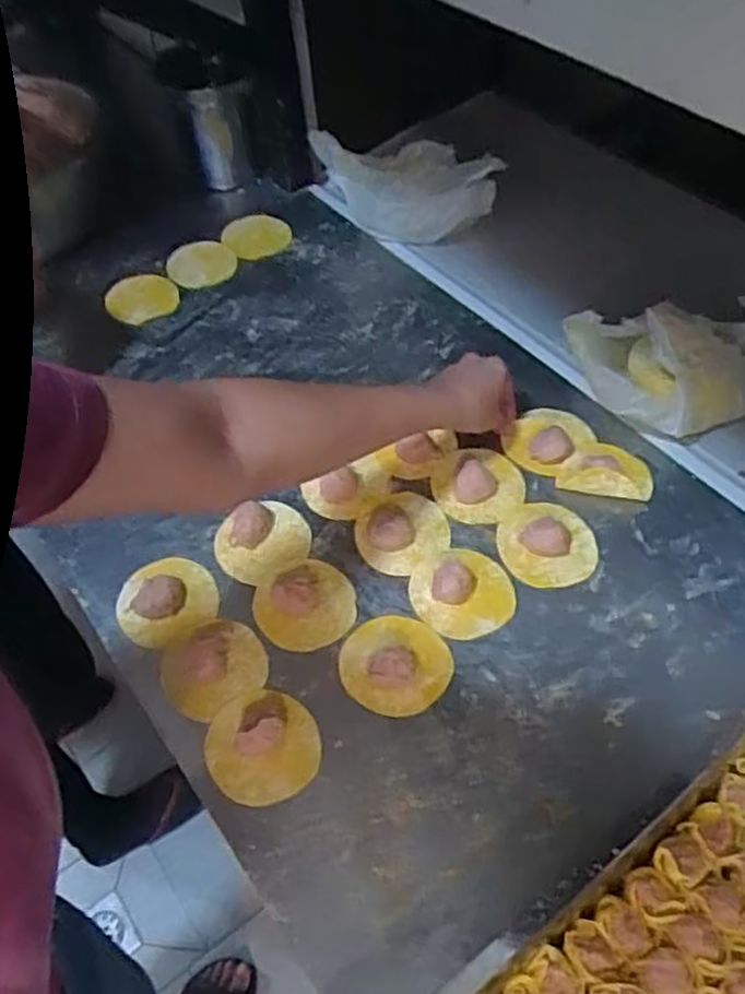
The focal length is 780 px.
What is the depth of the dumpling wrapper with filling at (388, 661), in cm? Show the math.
Edge pixels: (337, 667), (454, 667)
Real size ≈ 8.8 cm
Size in pixels = 454 − 337 = 117 px
Depth = focal length × real size ÷ size in pixels = 780 × 8.8 ÷ 117 = 58.7 cm
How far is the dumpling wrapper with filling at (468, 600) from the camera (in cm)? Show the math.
Edge pixels: (408, 594), (516, 594)
Real size ≈ 8.4 cm
Size in pixels = 516 − 408 = 108 px
Depth = focal length × real size ÷ size in pixels = 780 × 8.4 ÷ 108 = 60.7 cm
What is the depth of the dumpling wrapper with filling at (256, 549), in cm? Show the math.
Edge pixels: (213, 543), (311, 543)
Real size ≈ 8.3 cm
Size in pixels = 311 − 213 = 98 px
Depth = focal length × real size ÷ size in pixels = 780 × 8.3 ÷ 98 = 66.1 cm
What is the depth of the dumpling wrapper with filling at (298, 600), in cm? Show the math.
Edge pixels: (252, 605), (356, 605)
Real size ≈ 8.4 cm
Size in pixels = 356 − 252 = 104 px
Depth = focal length × real size ÷ size in pixels = 780 × 8.4 ÷ 104 = 63.0 cm
